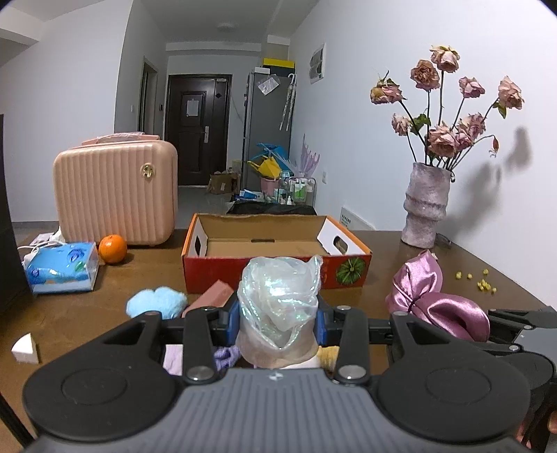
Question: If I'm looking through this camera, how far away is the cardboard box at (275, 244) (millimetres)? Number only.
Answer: 633

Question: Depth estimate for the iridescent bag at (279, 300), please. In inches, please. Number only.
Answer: 4.7

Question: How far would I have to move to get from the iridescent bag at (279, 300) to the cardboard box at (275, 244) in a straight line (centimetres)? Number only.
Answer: 51.4

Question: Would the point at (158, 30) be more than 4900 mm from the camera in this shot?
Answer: no

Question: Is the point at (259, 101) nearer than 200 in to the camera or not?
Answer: yes

